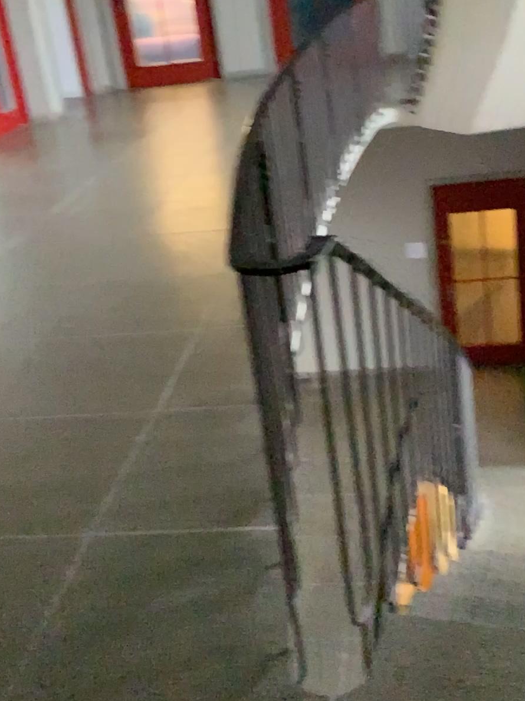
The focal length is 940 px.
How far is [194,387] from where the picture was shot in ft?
10.5

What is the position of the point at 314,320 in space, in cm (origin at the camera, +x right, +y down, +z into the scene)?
(13, -7, 229)

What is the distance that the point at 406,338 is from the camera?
2938 mm

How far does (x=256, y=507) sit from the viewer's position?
8.31ft

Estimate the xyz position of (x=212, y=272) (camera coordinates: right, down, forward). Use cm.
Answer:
(-23, -35, 427)

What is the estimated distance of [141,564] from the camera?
2376 mm

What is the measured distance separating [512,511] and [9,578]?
273 centimetres

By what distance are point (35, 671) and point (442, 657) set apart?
0.86 meters

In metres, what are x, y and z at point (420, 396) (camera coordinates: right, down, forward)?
(0.49, 0.14, 2.96)

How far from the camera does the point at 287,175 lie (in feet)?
13.3

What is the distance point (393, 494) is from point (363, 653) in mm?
742

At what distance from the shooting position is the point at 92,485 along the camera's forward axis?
2748 mm

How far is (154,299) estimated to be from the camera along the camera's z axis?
4.05m

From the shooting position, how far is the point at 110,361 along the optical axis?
11.5 ft

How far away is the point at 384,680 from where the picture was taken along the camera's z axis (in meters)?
1.92
